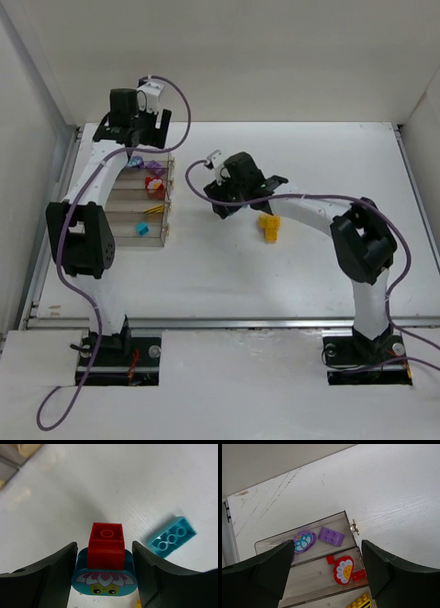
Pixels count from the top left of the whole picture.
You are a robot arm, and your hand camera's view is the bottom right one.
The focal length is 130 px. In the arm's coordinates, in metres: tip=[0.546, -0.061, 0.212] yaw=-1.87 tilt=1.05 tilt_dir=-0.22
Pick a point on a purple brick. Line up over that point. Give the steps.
Purple brick: pixel (331, 536)
Where the gripper would land: (341, 545)
Gap right in the image ≈ -0.022 m
Gap up in the image ≈ 0.024 m
Image right, in the arm's axes = (cos(yaw), sin(yaw)) = (cos(-1.87), sin(-1.87)) = (-0.295, -0.956)
Image up, in the arm's axes = (-sin(yaw), cos(yaw)) = (0.956, -0.295)
Move = gap right × image right + gap up × image up = -0.022 × (-0.295, -0.956) + 0.024 × (0.956, -0.295) = (0.029, 0.014) m
Target = tip + move = (0.546, -0.061) + (0.029, 0.014) = (0.575, -0.047) m
Distance to move = √(0.029² + 0.014²) = 0.032 m
Lined up already (within 0.02 m)? 0.032 ≥ 0.02, so no
